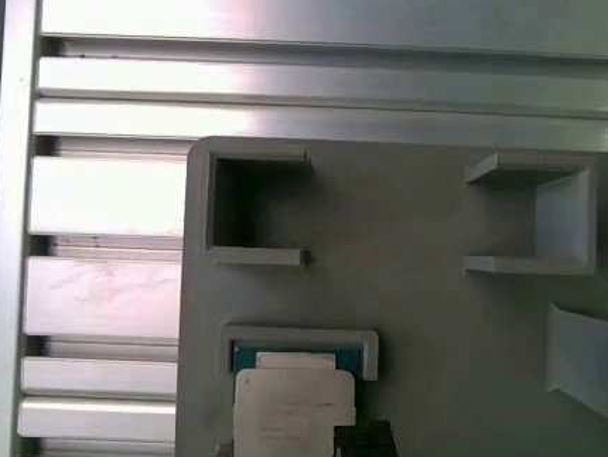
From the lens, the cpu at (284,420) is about 199 mm away.
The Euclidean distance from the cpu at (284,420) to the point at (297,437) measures 8 mm.
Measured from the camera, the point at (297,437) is 199 mm away.
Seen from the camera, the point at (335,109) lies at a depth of 224 mm.
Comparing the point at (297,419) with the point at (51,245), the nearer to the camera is the point at (297,419).
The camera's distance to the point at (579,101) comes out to 220 mm.
